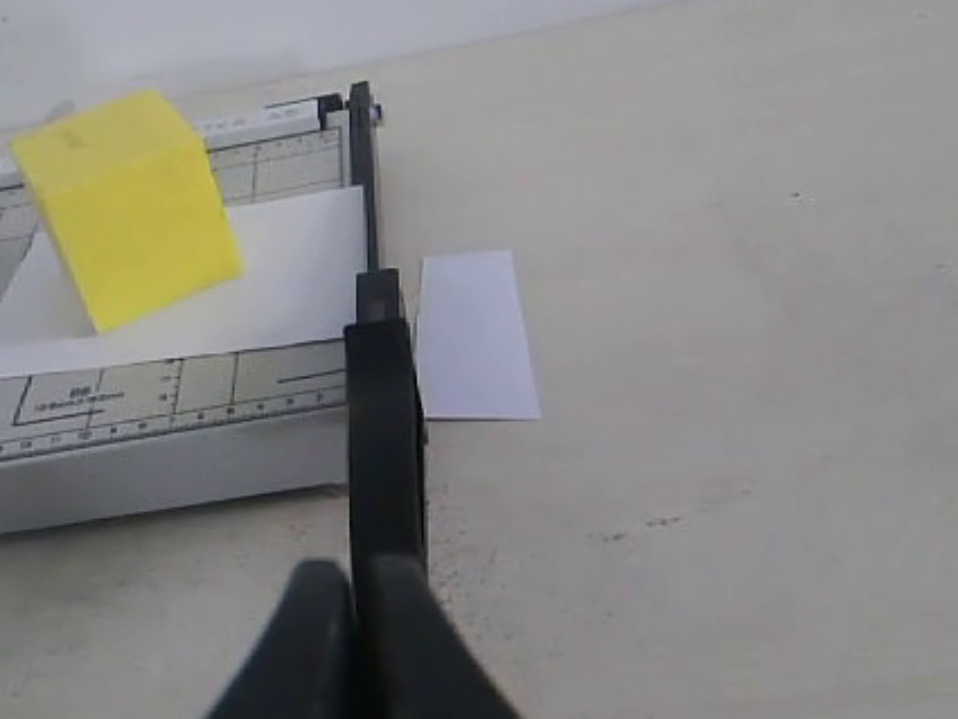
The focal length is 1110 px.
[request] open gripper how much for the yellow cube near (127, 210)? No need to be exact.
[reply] It's about 6 cm across.
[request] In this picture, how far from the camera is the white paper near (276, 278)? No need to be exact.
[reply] 42 cm.
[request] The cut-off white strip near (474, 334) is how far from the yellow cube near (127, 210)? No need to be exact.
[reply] That's roughly 14 cm.
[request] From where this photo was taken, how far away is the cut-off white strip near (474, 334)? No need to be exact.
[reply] Roughly 43 cm.
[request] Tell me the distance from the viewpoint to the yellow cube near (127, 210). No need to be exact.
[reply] Looks like 40 cm.
